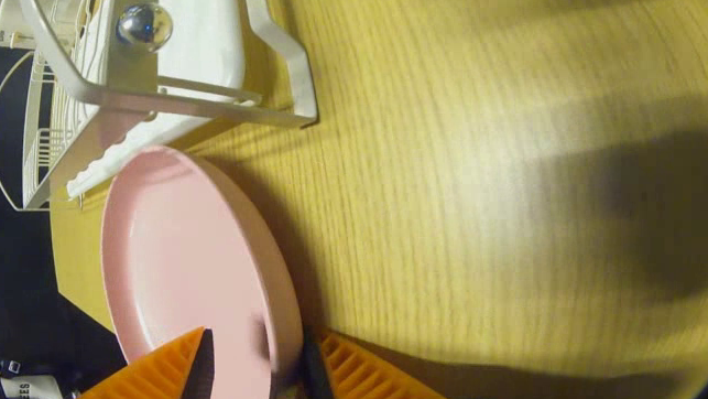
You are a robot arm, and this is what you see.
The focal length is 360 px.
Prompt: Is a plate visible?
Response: Yep

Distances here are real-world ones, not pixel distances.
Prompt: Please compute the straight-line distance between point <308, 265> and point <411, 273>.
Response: Measured point to point, point <308, 265> and point <411, 273> are 0.05 meters apart.

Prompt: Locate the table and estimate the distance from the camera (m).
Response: <515, 109>, 0.10 meters

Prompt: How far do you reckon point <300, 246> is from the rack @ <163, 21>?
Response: The segment joining point <300, 246> and the rack @ <163, 21> has a length of 0.11 meters.

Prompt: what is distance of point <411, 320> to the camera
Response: In camera coordinates, point <411, 320> has a depth of 0.12 meters.

